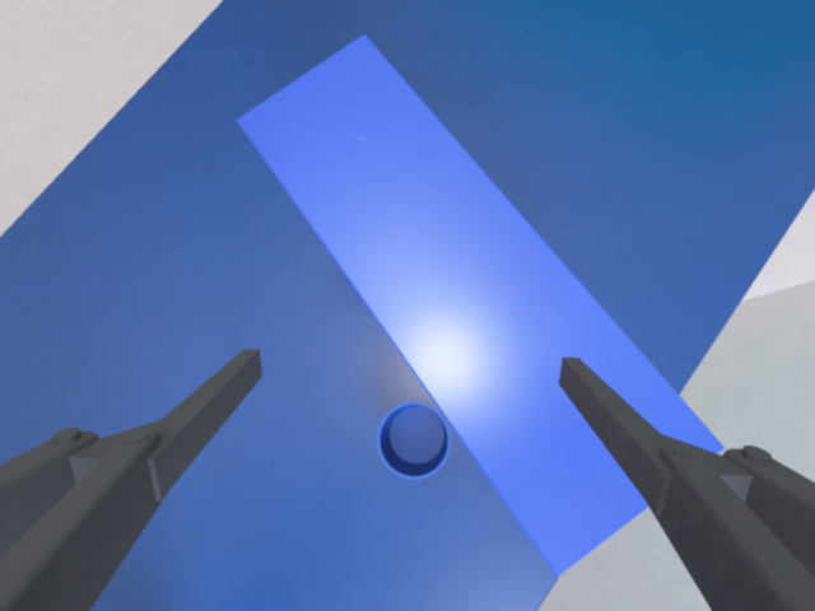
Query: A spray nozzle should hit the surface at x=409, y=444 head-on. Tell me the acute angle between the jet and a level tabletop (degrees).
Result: 90 degrees
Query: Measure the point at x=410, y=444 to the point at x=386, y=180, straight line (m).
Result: 0.220 meters
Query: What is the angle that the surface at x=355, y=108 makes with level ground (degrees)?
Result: 0 degrees
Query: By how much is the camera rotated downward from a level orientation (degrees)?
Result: 77 degrees
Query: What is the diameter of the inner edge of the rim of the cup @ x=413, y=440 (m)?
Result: 0.050 meters
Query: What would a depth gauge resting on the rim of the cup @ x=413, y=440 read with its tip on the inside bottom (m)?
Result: 0.033 meters
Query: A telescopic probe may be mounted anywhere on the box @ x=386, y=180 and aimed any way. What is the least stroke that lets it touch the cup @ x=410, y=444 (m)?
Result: 0.007 meters
